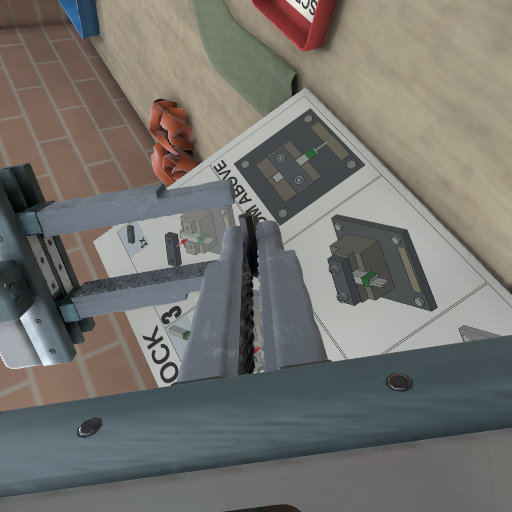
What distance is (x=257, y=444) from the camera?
63mm

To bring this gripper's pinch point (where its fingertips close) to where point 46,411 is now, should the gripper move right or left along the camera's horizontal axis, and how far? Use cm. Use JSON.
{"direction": "left", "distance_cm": 4.2}

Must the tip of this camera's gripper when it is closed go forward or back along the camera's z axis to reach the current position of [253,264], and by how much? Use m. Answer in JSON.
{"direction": "back", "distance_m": 0.029}

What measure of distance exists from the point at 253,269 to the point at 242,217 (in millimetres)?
26

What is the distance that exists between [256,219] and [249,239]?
0.09 m

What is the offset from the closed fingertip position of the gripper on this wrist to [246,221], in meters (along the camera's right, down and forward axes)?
(-0.003, -0.009, -0.037)

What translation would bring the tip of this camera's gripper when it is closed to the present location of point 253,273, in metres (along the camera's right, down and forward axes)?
(0.000, 0.015, -0.024)

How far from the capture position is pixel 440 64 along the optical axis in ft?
0.98

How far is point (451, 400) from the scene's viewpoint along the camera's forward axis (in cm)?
6.4

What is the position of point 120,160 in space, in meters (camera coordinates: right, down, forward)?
(-0.337, -0.238, 0.950)

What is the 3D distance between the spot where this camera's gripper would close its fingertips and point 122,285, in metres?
0.11

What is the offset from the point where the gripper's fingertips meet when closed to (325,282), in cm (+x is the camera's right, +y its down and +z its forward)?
(6.5, 3.1, 14.4)

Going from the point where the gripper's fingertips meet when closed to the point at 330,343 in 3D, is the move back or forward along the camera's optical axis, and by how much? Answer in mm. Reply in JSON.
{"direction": "forward", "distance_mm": 126}

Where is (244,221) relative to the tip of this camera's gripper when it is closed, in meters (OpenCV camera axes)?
(-0.004, -0.009, -0.037)

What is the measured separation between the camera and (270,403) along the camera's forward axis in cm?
7.0

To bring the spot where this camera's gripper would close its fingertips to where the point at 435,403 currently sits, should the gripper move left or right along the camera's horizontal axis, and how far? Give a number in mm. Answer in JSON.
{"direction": "right", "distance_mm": 31}

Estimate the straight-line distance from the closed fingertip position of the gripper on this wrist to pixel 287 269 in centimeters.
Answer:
6.7

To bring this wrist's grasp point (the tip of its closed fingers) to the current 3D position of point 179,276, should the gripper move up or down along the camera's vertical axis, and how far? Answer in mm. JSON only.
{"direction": "down", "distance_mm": 20}

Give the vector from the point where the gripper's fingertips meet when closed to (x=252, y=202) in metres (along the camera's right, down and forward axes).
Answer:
(-0.003, -0.050, 0.193)
